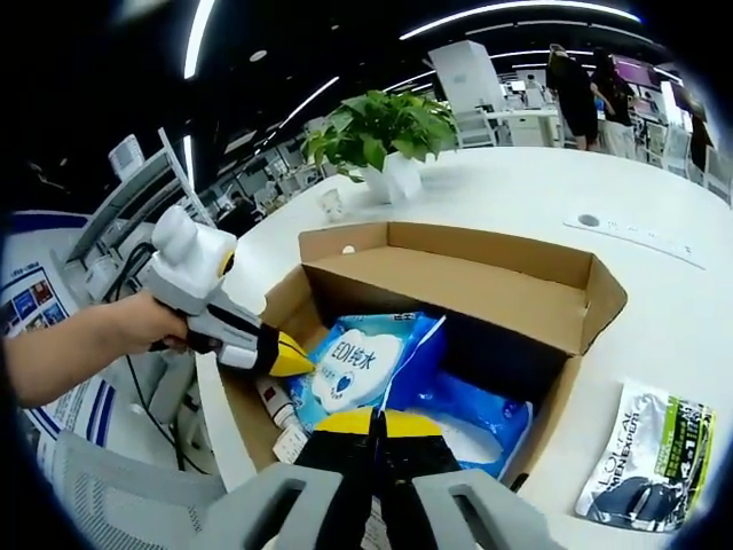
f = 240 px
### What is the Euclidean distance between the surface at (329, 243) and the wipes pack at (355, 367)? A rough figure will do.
0.19 metres

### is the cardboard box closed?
no, it's open

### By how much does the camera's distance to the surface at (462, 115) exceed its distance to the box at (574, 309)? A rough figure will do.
2.16 metres

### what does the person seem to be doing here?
they seem to be using hand-held grippers to pack items into a cardboard box or take them out.

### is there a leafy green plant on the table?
yes, in a white pot

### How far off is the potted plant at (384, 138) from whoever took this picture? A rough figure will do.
0.45 metres

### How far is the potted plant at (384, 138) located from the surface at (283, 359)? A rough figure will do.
0.48 metres

